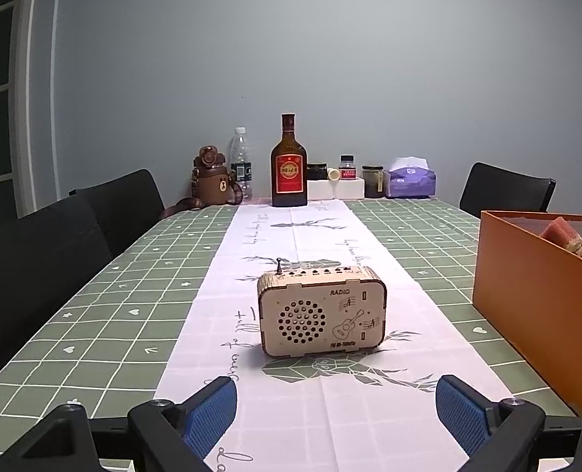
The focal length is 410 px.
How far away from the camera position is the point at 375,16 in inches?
46.15

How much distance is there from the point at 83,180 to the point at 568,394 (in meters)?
1.398

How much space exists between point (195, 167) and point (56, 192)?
542mm

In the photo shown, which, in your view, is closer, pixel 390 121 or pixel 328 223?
pixel 328 223

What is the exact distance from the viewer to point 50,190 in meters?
1.255

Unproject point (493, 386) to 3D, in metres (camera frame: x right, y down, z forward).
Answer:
(0.169, 0.124, 0.299)

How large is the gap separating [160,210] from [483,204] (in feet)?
2.868

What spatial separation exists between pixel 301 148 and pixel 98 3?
88.8cm

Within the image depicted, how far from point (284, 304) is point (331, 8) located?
1.134m

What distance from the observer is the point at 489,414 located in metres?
0.093

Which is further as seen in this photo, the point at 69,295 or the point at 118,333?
the point at 69,295

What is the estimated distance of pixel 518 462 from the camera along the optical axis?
64 mm

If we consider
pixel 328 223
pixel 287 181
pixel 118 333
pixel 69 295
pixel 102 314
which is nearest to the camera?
pixel 118 333

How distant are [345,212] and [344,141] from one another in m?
0.342

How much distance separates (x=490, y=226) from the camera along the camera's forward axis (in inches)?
16.39

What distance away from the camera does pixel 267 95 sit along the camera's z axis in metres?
1.222

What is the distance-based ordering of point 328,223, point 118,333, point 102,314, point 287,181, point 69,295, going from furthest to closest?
point 287,181
point 328,223
point 69,295
point 102,314
point 118,333

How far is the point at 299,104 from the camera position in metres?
1.231

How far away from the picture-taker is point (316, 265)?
63.3 cm

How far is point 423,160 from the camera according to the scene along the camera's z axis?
4.162 ft

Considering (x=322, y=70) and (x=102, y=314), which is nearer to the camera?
(x=102, y=314)

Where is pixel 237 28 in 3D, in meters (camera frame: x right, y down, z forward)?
(-0.179, -0.652, 1.167)

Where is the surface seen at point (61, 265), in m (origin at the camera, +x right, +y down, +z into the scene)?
(-0.357, 0.036, 0.567)
